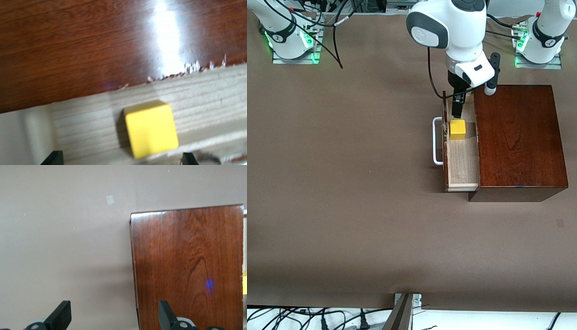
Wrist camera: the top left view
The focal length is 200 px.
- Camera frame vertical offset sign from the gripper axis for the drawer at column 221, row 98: up
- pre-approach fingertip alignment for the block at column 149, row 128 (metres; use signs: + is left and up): [-0.024, 0.006]
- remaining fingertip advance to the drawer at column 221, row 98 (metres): 0.111
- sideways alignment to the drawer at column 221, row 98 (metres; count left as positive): -0.124
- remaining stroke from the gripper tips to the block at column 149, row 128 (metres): 0.054
